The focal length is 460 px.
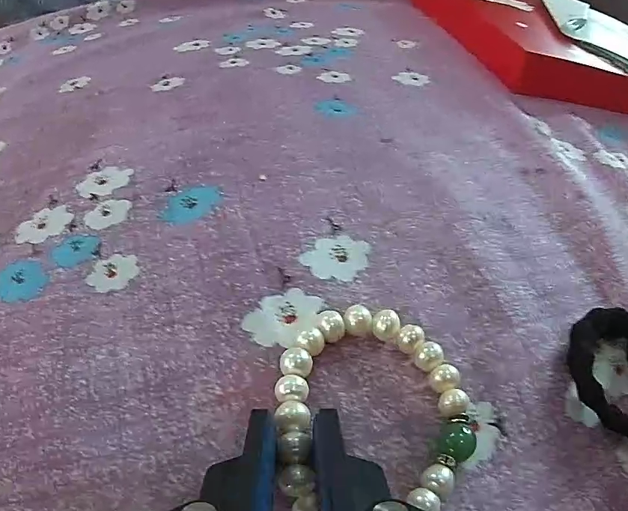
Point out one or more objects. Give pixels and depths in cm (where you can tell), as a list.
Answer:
- purple flowered bedspread [224, 141]: 22.4 cm
- pearl bracelet [378, 329]
- black hair tie [595, 396]

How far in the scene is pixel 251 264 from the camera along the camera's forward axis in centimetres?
16.7

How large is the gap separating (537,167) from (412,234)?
0.103 m

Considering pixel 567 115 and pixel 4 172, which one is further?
pixel 567 115

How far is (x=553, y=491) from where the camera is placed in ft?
0.364

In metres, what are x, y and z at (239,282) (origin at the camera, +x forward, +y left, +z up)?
(0.161, 0.026, -0.009)

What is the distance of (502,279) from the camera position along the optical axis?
0.170 metres

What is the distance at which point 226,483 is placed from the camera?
0.086 meters

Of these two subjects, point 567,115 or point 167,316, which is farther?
point 567,115

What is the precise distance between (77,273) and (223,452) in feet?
0.300

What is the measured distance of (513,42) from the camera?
292 mm

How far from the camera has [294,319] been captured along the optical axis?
5.94 inches

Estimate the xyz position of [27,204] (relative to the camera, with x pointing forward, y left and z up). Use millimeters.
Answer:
(187, 134, 28)

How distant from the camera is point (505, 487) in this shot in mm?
113

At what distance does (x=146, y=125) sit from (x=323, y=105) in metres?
0.100

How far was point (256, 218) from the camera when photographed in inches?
7.27

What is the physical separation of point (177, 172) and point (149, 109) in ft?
0.238

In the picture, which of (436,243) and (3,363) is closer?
(3,363)
